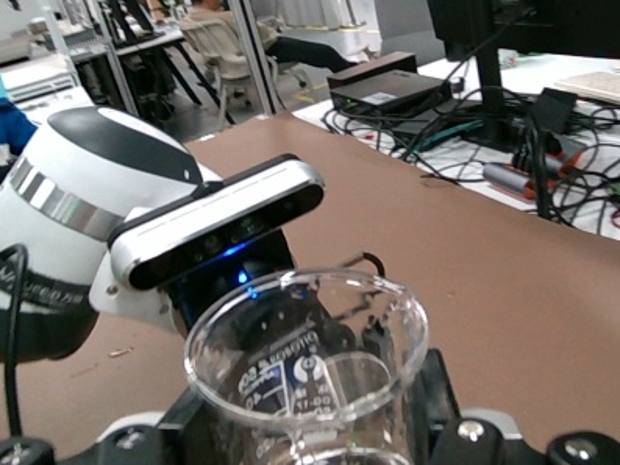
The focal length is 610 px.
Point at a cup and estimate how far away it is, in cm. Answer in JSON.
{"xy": [303, 361], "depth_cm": 15.8}
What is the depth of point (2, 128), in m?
1.944
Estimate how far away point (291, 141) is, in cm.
127.9
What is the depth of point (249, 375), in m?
0.153
